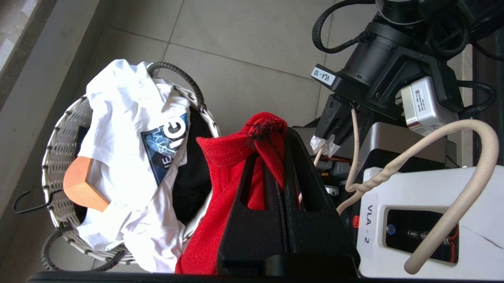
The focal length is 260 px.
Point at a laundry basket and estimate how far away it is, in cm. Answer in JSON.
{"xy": [60, 152], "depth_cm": 52.9}
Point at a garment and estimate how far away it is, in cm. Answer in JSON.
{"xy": [135, 140], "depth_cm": 51.7}
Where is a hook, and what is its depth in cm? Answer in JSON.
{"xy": [26, 193], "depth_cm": 72.6}
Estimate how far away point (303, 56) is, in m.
1.012
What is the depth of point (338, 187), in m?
0.673
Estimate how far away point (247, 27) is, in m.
1.015
